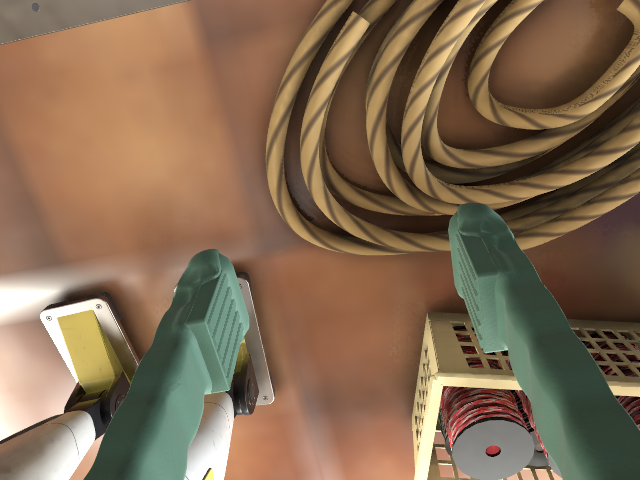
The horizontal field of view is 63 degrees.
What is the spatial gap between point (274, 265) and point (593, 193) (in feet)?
1.371

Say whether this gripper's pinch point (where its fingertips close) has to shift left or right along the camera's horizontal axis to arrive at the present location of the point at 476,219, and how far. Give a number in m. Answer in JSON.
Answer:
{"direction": "right", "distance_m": 0.039}

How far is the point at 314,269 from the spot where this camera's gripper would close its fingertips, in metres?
0.562

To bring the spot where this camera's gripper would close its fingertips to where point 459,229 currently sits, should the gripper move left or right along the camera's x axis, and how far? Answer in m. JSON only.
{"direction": "right", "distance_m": 0.034}

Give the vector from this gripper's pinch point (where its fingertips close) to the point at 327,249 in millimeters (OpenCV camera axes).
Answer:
(2, 2, 548)

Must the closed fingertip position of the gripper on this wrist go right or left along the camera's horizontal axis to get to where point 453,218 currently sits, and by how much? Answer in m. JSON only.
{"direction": "right", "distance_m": 0.033}

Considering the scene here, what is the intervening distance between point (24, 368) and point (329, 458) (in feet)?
1.684

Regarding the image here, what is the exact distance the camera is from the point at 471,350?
0.711 meters

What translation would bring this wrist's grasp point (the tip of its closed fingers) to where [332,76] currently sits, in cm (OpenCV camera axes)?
(0.6, -19.4, 41.1)

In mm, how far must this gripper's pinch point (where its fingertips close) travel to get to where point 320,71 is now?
460

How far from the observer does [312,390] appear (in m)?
0.825

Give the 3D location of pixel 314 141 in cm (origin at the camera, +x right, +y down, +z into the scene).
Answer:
(-0.7, -11.6, 61.9)

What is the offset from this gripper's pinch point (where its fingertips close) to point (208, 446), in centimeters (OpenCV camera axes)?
(-11.8, 19.3, 34.2)

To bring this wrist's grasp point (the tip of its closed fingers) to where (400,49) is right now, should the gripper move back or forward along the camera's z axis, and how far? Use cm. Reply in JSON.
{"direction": "forward", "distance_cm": 39.6}

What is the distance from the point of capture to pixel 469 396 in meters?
0.640

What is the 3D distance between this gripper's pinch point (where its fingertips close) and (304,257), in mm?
555

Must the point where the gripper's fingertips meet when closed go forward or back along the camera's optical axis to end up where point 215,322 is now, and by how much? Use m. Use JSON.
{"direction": "back", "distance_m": 0.026}

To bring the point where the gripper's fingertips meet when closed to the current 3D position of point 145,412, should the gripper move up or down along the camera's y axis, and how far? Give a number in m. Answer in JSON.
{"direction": "down", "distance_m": 0.026}

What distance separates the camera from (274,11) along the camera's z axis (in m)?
0.603

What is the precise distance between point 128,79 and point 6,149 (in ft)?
0.640
